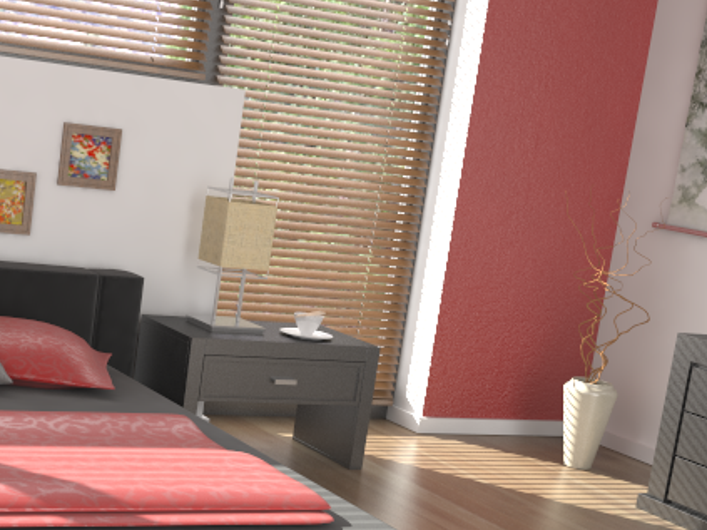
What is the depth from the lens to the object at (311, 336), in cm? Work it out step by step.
Edge pixels: (280, 331), (333, 336)
Actual span across the view ≈ 17.8 cm
Span in the image = √((333 - 280)² + (336 - 331)²) = 53 px
Focal length ≈ 1480 px
Depth = focal length × actual span / span in the image = 1480 × 17.8 / 53 = 497.1 cm
